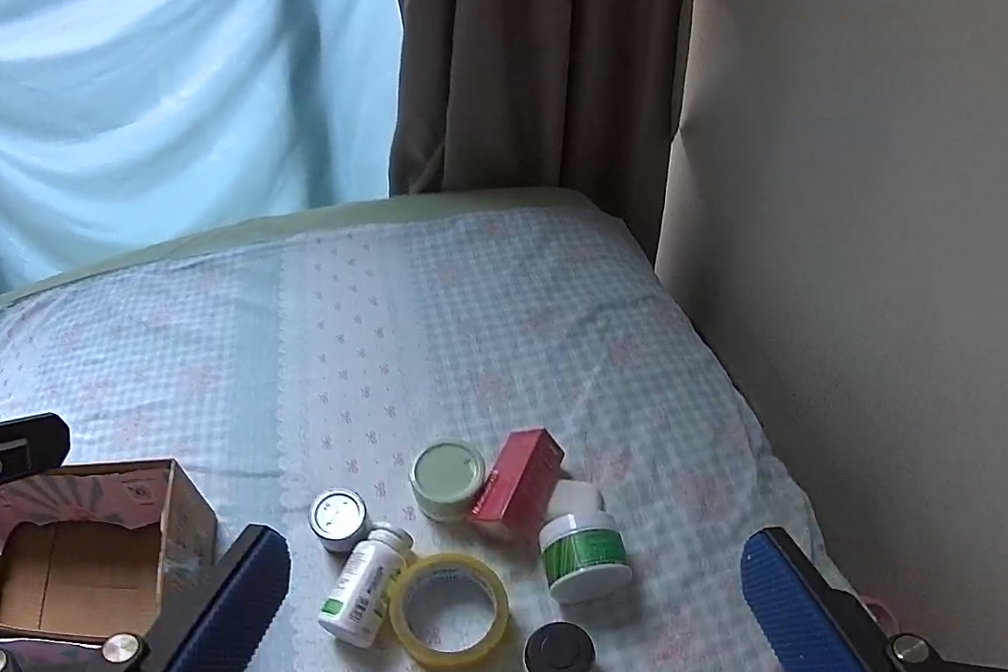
What's the end-to-end length of the red box at (508, 509)?
Estimated 109 mm.
Which is closer: the blue cloth at (197, 63), the green-lidded jar at (581, 549)?
The green-lidded jar is closer to the camera.
The green-lidded jar at (581, 549) — how wide is it in reality?
Approximately 67 mm.
To grasp the red box at (508, 509), what opening width is needed?
The red box at (508, 509): about 59 mm.
What distance separates the cardboard box at (80, 581) from the camera?
The depth is 392 mm.
